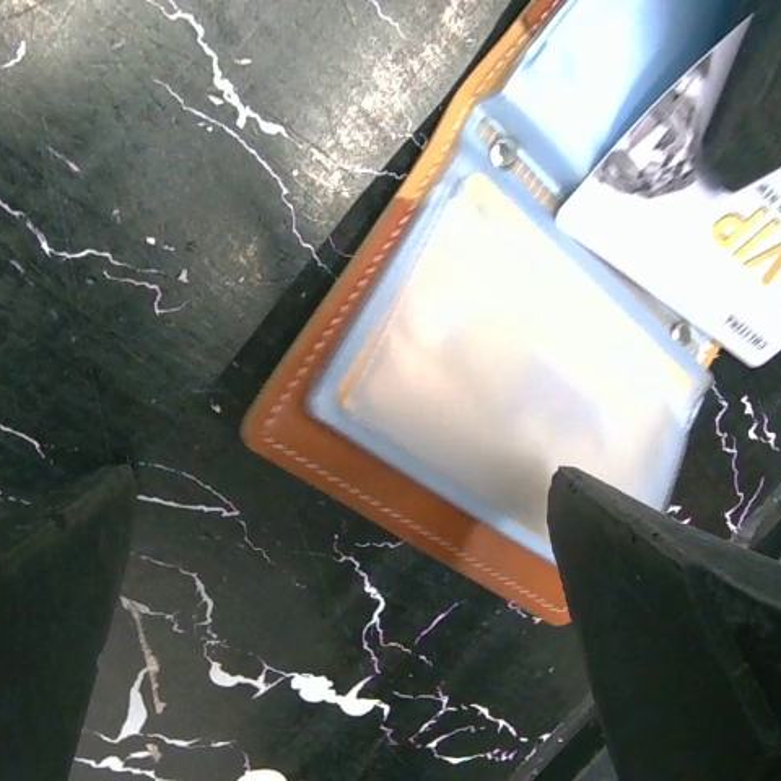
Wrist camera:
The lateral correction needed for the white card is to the right.
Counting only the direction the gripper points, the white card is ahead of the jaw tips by 5.3 cm.
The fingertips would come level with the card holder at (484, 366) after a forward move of 1.8 cm.
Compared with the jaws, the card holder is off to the right.
